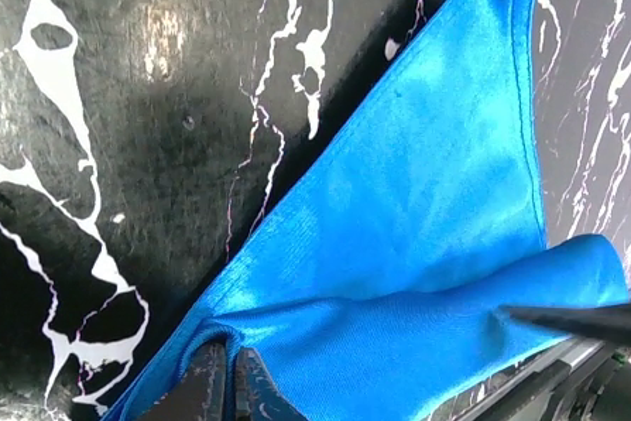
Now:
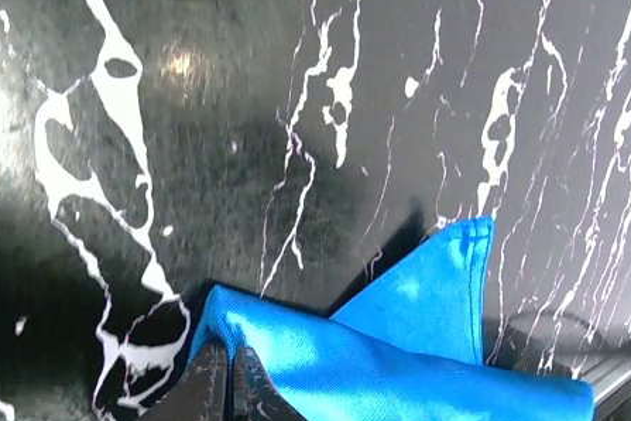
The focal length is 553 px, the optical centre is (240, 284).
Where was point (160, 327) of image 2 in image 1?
[115, 320]
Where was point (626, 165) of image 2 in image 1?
[618, 126]
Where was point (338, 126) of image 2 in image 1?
[309, 95]
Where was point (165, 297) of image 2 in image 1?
[119, 289]
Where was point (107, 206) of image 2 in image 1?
[46, 195]
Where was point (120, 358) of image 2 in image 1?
[72, 355]
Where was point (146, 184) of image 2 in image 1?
[90, 168]
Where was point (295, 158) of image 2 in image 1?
[262, 133]
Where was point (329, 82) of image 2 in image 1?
[299, 46]
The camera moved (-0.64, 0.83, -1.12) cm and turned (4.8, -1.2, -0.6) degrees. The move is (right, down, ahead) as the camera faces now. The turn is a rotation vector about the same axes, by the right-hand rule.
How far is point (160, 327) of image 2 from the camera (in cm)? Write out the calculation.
Match in image 1: (115, 320)
Lens distortion: small
Corrected for the turn = (115, 320) rotated by (-4.8, 1.2, 0.6) degrees = (125, 365)
Shift in y = 365 - 327 = 38 px
Pixels from centre = 365 - 284 = 81 px
Depth = (focal length * move down - pixels from centre * move ahead) / shift = (553 * 0.83 - 81 * (-1.12)) / 38 = (458.99 - (-90.72)) / 38 = 549.71 / 38 = 14.5 cm
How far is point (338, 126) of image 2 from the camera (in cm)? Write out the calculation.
Match in image 1: (309, 95)
Lens distortion: small
Corrected for the turn = (309, 95) rotated by (-4.8, 1.2, 0.6) degrees = (321, 146)
Shift in y = 146 - 126 = 20 px
Pixels from centre = 146 - 284 = -138 px
Depth = (focal length * move down - pixels from centre * move ahead) / shift = (553 * 0.83 - (-138) * (-1.12)) / 20 = (458.99 - 154.56) / 20 = 304.43 / 20 = 15.2 cm
